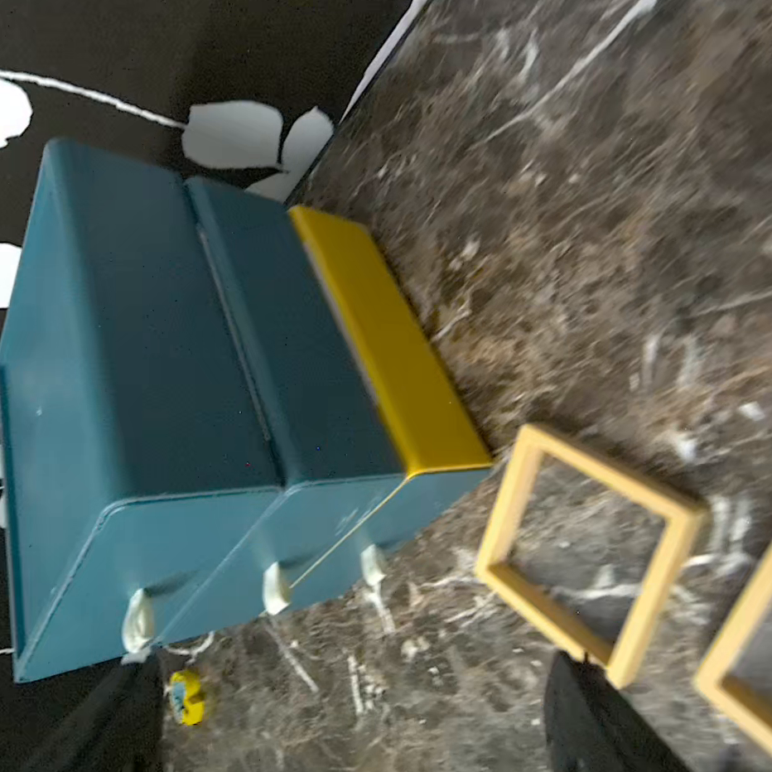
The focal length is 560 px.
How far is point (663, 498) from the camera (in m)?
0.252
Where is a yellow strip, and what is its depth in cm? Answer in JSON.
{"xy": [429, 428], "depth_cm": 31.5}
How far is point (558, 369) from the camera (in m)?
0.310
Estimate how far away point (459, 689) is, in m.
0.350
